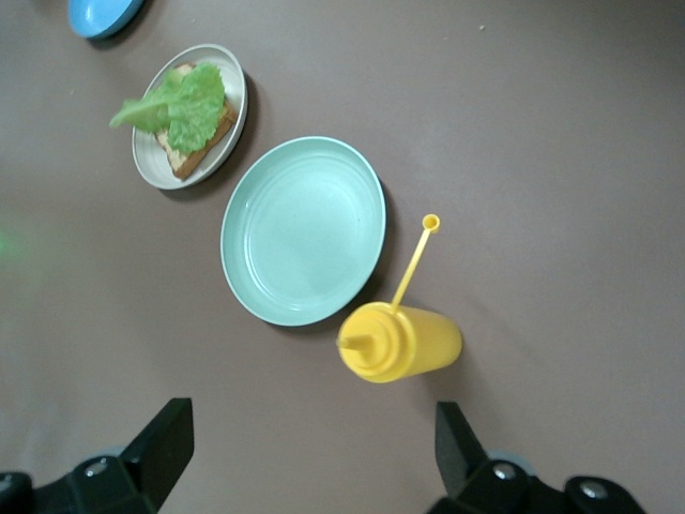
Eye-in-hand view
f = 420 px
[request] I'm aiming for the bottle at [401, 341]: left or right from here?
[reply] Right
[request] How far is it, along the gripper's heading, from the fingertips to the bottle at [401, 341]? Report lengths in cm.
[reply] 7.1 cm
